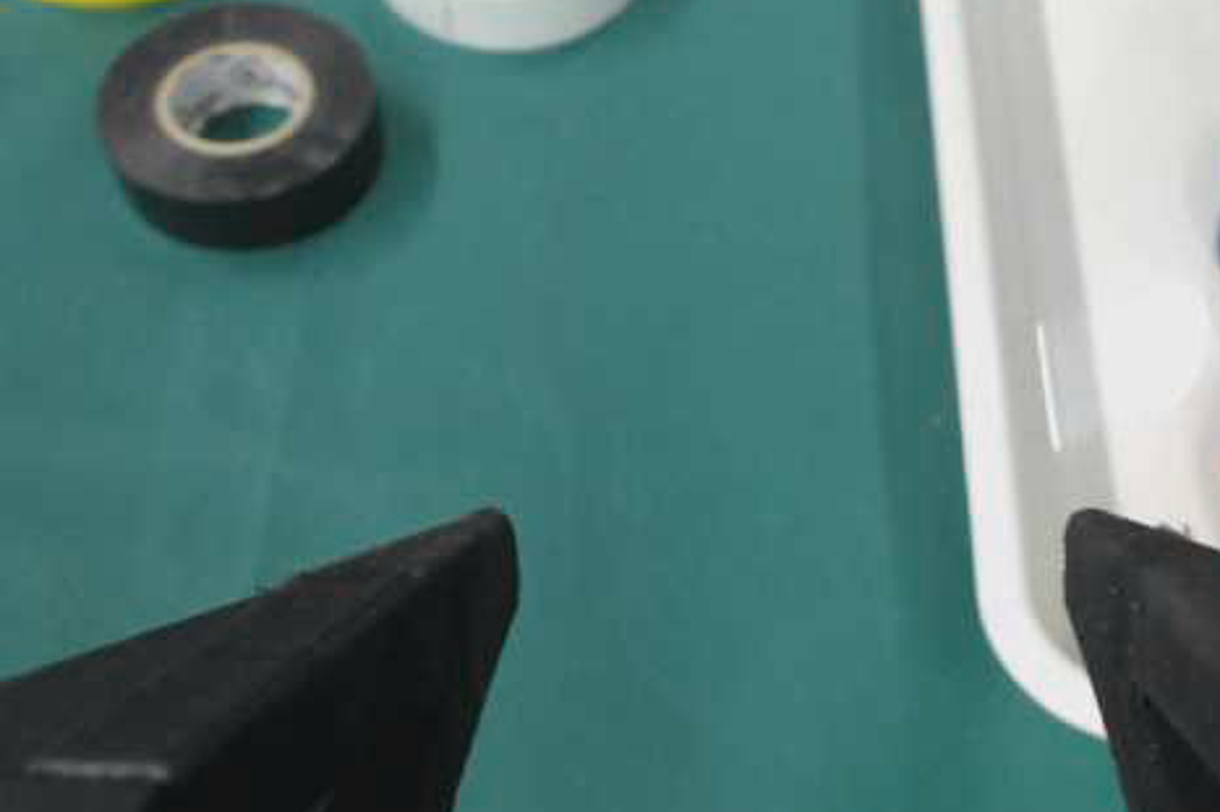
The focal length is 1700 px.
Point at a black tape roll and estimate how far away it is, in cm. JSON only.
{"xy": [246, 61], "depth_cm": 41.5}
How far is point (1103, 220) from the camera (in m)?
0.429
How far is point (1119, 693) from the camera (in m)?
0.140
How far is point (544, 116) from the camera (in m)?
0.435
